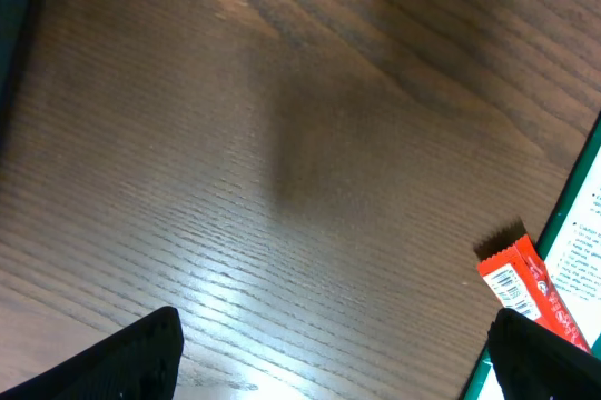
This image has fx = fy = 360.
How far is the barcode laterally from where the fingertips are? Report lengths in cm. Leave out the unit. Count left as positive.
-9.2
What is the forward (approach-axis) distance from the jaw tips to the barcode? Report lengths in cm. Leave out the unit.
8.3
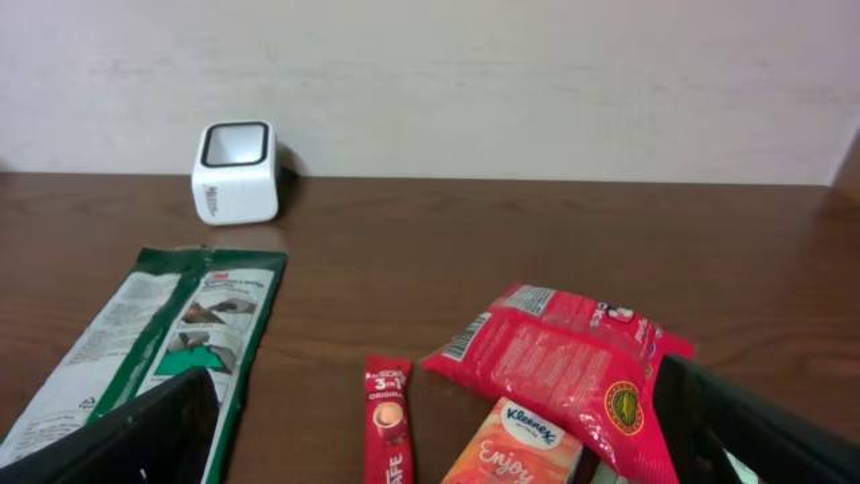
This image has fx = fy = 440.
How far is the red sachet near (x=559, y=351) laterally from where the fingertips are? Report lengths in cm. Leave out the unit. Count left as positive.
-8.4
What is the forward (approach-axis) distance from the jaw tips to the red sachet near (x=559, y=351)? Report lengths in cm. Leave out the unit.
15.0
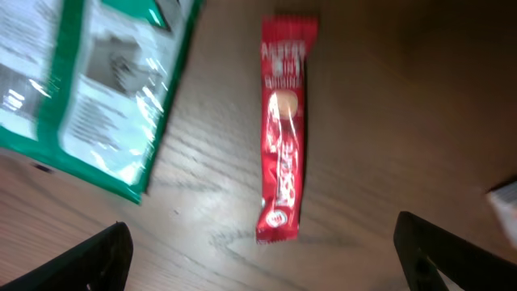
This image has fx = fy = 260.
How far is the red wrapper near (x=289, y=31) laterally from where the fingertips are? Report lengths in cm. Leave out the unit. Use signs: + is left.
-1.9
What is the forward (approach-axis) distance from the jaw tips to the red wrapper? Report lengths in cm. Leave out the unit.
9.6
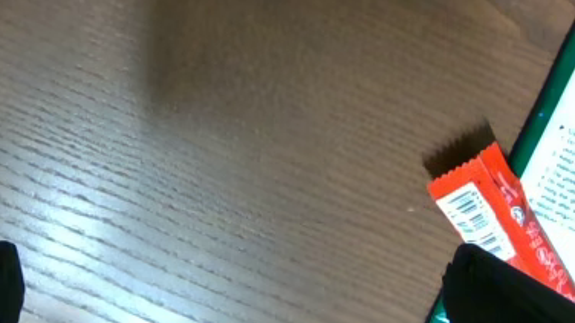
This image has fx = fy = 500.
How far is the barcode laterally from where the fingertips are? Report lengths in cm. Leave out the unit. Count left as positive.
-9.2
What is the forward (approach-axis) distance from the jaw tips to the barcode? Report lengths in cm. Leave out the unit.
8.3
